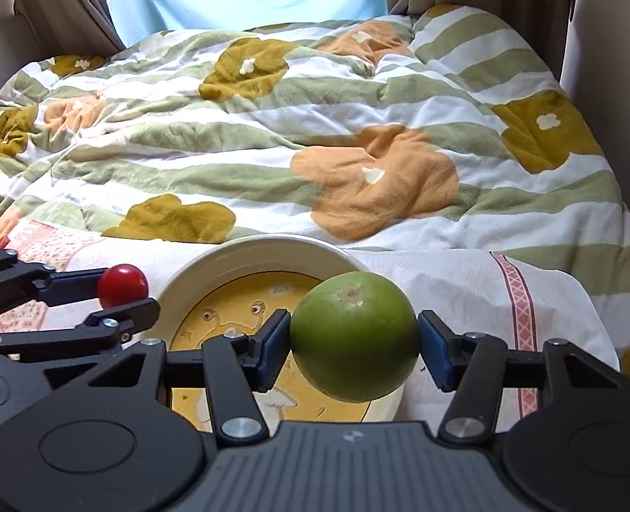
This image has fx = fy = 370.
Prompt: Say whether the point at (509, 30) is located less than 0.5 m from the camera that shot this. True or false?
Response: False.

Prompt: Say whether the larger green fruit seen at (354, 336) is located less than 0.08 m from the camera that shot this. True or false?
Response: False.

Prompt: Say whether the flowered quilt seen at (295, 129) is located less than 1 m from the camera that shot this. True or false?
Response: True.

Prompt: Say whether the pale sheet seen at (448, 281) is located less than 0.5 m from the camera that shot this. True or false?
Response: True.

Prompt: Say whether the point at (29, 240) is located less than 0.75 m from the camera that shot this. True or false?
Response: True.

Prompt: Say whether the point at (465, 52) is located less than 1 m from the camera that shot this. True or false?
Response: True.

